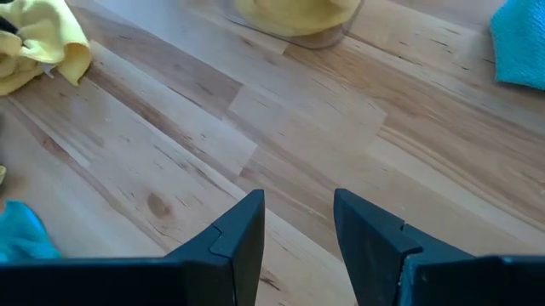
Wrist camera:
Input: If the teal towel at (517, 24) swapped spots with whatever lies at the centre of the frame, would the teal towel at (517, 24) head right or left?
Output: left
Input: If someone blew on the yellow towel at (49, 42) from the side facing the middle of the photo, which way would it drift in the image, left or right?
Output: left
